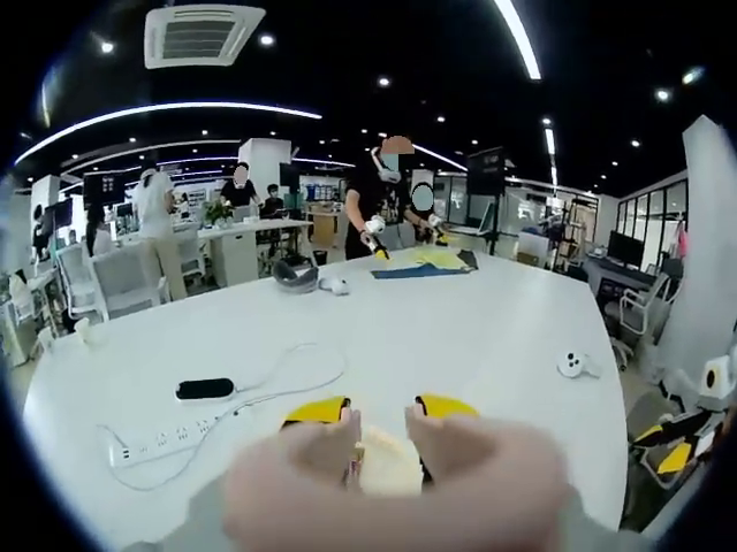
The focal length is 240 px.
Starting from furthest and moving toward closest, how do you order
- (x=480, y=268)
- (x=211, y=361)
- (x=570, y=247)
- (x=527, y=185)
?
(x=527, y=185)
(x=570, y=247)
(x=480, y=268)
(x=211, y=361)

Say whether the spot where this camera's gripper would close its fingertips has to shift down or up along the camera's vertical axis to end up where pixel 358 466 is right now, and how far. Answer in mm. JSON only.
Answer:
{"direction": "down", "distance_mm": 172}

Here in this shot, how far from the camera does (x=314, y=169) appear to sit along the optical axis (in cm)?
552.1

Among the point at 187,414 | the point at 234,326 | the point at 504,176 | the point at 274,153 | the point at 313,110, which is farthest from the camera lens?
the point at 274,153

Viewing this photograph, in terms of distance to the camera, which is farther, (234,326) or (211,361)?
(234,326)

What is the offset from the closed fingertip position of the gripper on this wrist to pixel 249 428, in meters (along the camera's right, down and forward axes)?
(-0.185, 0.163, 0.152)

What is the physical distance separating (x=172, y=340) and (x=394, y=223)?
4.560 feet

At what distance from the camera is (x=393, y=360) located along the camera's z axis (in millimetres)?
472

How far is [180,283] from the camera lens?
165.3 centimetres

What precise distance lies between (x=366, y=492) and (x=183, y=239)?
90.22 inches

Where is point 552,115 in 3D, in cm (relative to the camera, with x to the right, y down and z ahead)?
(269.0, -258.1, 231.5)

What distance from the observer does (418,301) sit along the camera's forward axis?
30.09 inches

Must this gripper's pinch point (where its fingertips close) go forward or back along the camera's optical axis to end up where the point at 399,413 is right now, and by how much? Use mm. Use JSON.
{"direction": "forward", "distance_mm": 217}

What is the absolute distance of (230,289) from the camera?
762 millimetres

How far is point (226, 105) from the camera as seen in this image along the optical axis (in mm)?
2189

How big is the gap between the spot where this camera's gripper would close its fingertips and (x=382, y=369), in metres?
0.34

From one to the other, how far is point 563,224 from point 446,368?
200.39 inches

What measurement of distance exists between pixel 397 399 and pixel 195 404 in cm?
35.0

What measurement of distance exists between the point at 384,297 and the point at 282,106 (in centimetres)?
368.3

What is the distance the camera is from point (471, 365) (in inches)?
18.09

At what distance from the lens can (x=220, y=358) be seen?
0.41 metres

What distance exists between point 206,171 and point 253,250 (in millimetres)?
4269

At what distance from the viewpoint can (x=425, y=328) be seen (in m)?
0.60

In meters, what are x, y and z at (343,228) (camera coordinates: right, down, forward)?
(-0.625, -1.040, 4.483)

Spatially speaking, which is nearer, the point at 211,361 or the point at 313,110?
the point at 211,361

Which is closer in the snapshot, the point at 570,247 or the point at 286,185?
the point at 286,185

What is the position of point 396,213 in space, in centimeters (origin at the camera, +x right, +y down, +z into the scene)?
(12.7, -45.3, 152.5)
